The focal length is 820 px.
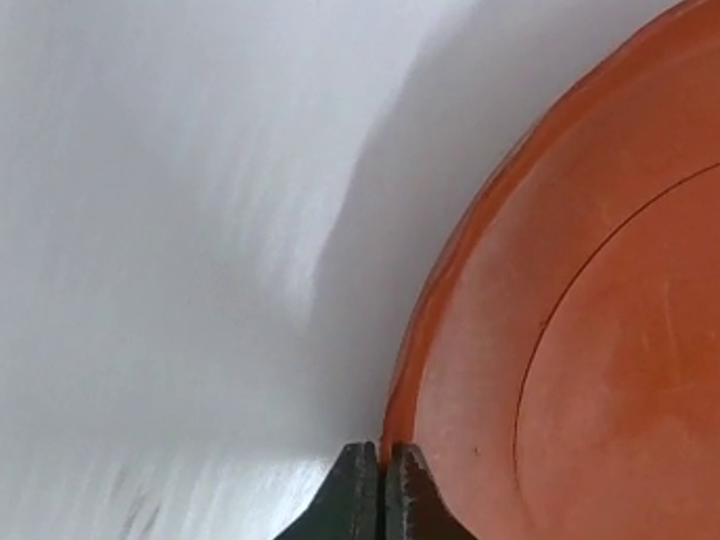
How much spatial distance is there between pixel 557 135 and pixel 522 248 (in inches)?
0.79

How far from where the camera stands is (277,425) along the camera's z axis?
0.481 feet

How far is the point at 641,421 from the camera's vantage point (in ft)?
0.534

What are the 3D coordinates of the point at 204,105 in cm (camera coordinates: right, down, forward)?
(-2.4, -2.5, 13.1)

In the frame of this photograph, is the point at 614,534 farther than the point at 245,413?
Yes

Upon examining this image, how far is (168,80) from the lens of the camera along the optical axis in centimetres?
12.9

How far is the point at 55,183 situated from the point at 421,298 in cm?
6.3

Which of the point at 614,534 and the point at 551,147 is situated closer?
the point at 551,147

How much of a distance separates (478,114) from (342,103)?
24 mm

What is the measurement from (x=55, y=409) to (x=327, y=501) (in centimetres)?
5.4

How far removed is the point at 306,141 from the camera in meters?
0.136

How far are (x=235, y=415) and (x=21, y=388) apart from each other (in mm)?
36

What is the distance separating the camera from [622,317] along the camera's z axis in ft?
0.510

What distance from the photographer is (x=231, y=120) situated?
13.2cm

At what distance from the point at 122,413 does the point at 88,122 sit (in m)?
0.048

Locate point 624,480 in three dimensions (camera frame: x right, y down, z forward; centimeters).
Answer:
(5.5, 4.4, 16.6)

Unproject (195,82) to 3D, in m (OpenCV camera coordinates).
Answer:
(-0.025, -0.028, 0.130)

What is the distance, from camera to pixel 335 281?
0.143 meters

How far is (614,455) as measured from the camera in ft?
0.536

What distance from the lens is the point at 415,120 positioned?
13.9 centimetres

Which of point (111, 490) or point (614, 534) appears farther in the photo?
point (614, 534)
